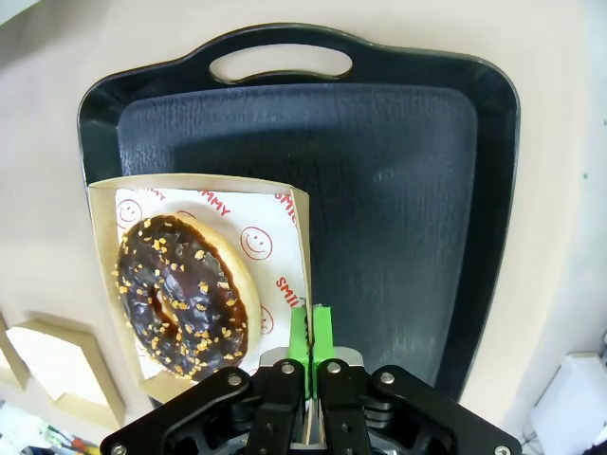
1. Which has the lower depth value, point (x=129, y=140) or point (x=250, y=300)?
point (x=250, y=300)
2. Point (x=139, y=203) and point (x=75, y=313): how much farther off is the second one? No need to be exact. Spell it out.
five inches
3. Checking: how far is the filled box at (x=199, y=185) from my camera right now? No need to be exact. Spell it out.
six inches
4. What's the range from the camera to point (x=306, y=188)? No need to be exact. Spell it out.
nine inches
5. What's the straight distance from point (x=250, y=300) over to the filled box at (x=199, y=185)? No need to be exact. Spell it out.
two inches
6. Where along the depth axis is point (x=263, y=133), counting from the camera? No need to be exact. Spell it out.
eight inches
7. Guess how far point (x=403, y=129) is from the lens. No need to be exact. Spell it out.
eight inches
